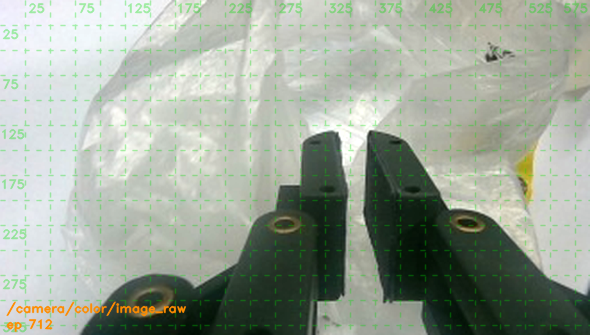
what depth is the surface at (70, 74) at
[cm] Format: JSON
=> {"answer_cm": 25.7}
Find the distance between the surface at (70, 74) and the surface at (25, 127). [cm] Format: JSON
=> {"answer_cm": 5.0}
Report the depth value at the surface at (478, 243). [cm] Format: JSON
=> {"answer_cm": 6.6}
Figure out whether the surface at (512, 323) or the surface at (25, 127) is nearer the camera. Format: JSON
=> {"answer": "surface at (512, 323)"}
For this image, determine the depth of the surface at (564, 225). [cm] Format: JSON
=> {"answer_cm": 23.6}
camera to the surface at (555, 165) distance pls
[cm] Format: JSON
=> {"answer_cm": 27.3}
